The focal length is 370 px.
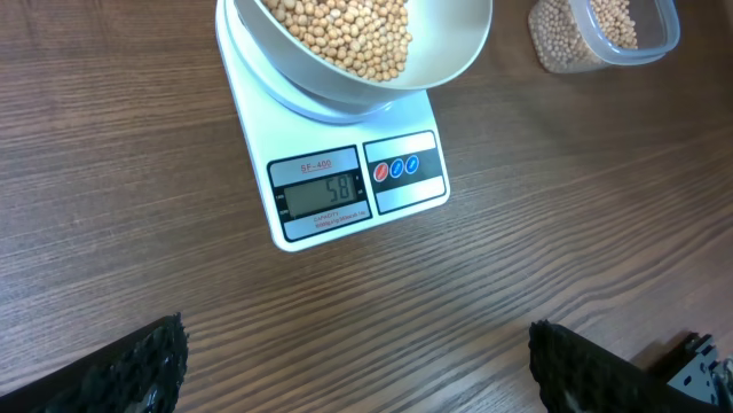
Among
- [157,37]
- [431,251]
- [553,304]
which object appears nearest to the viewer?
[157,37]

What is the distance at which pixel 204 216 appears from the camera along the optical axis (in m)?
0.242

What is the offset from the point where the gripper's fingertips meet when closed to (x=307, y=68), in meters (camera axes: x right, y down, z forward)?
(-0.030, -0.106, 0.098)

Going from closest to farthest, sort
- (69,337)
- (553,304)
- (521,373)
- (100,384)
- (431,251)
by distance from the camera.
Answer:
(100,384)
(69,337)
(431,251)
(521,373)
(553,304)

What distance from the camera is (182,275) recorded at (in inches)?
9.12

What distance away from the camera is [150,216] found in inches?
9.03

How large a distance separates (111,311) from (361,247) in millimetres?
164

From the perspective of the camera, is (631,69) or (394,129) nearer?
(394,129)

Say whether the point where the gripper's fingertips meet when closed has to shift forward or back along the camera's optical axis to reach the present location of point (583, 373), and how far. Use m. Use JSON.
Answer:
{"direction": "back", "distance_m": 0.018}

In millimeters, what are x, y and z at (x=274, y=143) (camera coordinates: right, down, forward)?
(-62, -42, 246)

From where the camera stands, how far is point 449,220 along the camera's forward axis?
0.326m

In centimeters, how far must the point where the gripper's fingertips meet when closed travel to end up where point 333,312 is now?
18.1

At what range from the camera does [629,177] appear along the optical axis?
0.451m

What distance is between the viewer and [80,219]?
8.42 inches

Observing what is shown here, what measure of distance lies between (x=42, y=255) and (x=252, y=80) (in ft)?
0.515

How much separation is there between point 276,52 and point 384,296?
18.7 centimetres

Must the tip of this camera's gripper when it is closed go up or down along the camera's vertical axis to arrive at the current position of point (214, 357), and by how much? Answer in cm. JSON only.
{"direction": "down", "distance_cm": 6.1}

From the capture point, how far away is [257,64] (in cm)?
23.6

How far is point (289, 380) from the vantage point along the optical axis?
250 mm

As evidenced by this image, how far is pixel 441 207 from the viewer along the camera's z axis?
324 mm

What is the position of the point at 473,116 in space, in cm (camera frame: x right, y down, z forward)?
(10.1, -8.7, 35.6)

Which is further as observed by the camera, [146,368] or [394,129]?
[394,129]

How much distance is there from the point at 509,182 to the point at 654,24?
10.41 inches

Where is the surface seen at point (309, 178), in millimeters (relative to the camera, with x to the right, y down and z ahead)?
(-40, -20, 256)

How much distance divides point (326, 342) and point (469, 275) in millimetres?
138

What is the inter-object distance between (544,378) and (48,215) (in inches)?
10.06

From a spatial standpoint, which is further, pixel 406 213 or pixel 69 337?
pixel 406 213
